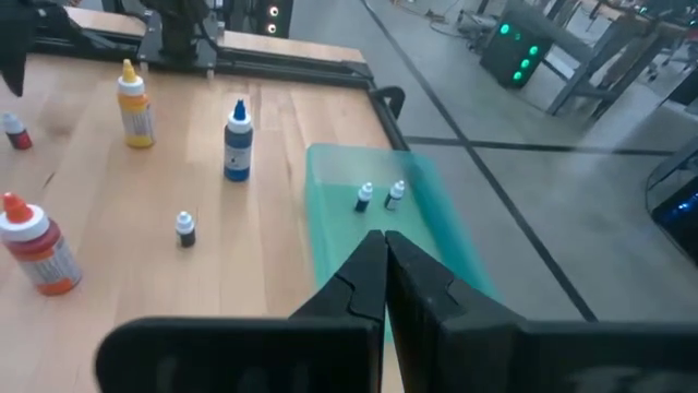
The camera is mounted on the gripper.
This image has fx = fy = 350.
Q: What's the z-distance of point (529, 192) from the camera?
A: 88 in.
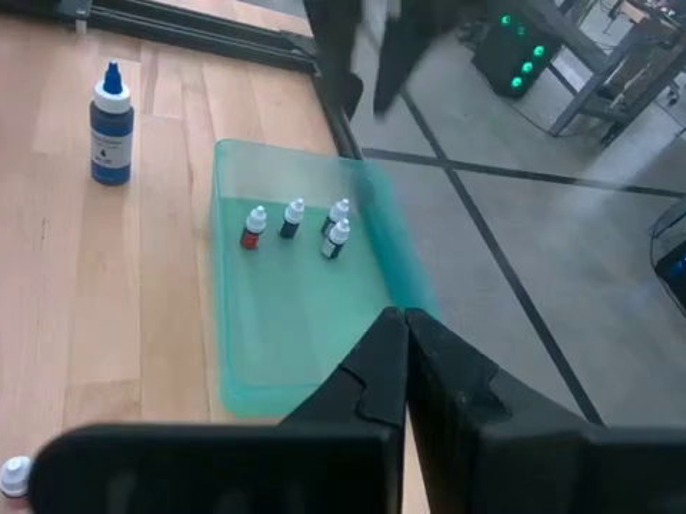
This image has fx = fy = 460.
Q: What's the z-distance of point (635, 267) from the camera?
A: 100 in.
